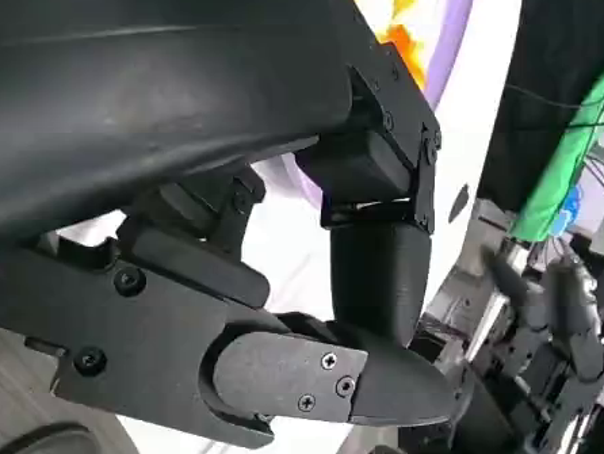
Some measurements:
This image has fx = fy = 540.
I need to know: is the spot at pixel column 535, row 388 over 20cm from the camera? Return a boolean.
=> true
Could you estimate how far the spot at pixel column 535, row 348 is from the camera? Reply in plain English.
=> The spot at pixel column 535, row 348 sits 28.5cm from the camera.
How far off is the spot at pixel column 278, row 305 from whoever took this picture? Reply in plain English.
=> The distance between the lens and the spot at pixel column 278, row 305 is 35.8cm.
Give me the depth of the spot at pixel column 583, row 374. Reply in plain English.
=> The z-distance from the camera to the spot at pixel column 583, row 374 is 27.0cm.
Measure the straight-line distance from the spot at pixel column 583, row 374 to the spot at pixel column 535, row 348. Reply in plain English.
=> A straight line from the spot at pixel column 583, row 374 to the spot at pixel column 535, row 348 would be 2.8cm long.
